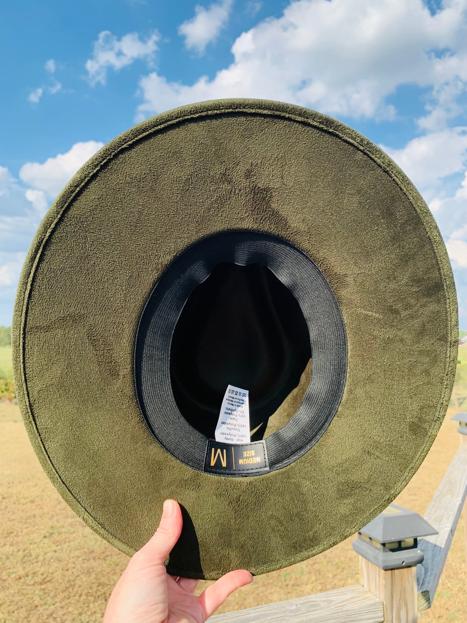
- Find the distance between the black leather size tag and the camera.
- Roughly 0.464 metres.
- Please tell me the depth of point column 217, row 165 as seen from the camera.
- Roughly 0.421 metres.
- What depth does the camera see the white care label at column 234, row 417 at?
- Roughly 0.519 metres.
